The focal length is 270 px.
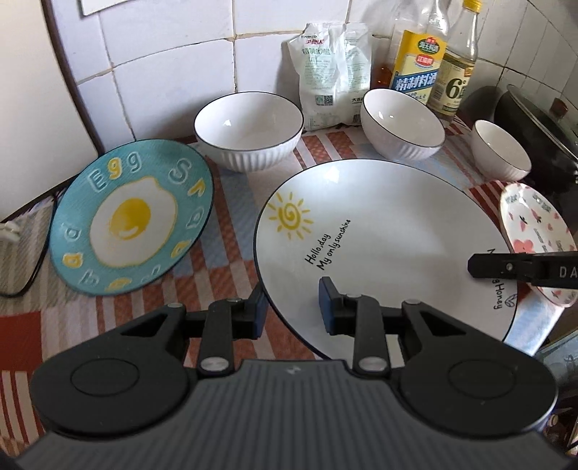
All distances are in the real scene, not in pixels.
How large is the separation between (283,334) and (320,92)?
279 mm

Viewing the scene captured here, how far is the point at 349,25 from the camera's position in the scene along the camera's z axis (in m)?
0.267

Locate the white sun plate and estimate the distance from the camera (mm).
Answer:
[379,231], 207 mm

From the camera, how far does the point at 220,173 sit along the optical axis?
0.298 meters

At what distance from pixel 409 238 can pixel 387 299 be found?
57mm

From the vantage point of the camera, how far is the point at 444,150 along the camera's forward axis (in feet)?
1.198

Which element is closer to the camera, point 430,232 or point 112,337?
point 112,337

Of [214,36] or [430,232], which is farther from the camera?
[214,36]

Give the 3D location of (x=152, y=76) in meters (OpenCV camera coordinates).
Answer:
(-0.161, -0.178, 0.240)

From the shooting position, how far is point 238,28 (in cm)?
23.4

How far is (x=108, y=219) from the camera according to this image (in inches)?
9.92

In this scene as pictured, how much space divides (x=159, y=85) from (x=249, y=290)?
255 millimetres

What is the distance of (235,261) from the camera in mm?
243

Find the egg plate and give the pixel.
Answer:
(130, 217)

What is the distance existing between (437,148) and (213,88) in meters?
0.284

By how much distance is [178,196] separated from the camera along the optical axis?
27.3 cm

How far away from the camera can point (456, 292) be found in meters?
0.175

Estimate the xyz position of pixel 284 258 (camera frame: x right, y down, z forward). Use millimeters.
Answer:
(-5, 18, 172)
